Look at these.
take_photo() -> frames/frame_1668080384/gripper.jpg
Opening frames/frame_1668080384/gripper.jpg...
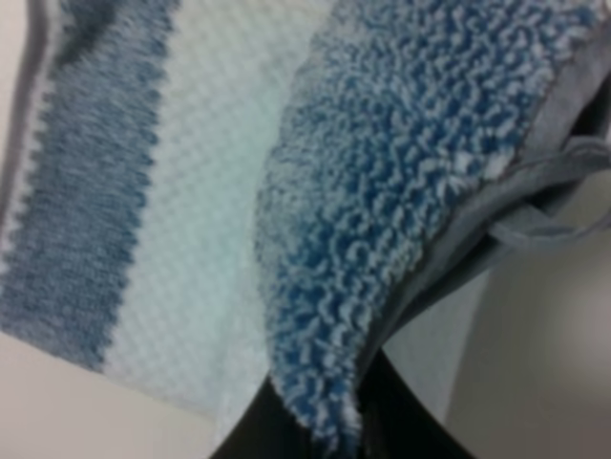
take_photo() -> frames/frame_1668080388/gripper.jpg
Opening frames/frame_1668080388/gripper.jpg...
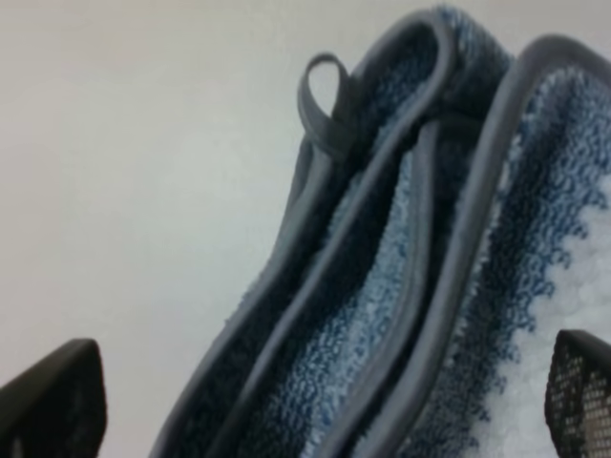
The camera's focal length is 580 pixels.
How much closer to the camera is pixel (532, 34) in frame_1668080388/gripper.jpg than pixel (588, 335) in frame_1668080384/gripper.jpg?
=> 3.4 centimetres
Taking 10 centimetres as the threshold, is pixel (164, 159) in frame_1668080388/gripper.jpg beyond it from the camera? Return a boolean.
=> true
